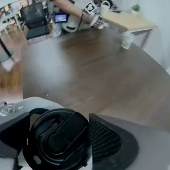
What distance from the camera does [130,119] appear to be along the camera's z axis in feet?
0.944

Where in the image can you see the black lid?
(59, 141)

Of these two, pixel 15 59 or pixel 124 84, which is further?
pixel 15 59

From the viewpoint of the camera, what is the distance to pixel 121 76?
38.6 centimetres

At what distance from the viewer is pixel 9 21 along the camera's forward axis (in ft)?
6.770

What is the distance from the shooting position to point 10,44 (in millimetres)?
1606

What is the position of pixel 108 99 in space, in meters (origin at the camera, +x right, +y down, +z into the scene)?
(0.090, 0.057, 0.321)

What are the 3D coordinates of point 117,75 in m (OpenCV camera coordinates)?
(0.151, -0.041, 0.386)

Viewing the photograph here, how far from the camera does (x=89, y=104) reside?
30.3 centimetres

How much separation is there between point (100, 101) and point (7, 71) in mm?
1774

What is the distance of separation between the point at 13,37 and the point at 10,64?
171.8 centimetres

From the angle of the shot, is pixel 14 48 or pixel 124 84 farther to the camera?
pixel 14 48

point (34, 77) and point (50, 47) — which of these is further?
point (50, 47)

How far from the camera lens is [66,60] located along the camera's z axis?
1.344ft

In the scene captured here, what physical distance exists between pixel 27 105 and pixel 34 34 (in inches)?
62.07

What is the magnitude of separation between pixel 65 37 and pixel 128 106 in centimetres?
56.8

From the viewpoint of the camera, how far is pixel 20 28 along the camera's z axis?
7.314 ft

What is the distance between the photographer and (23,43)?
5.341 ft
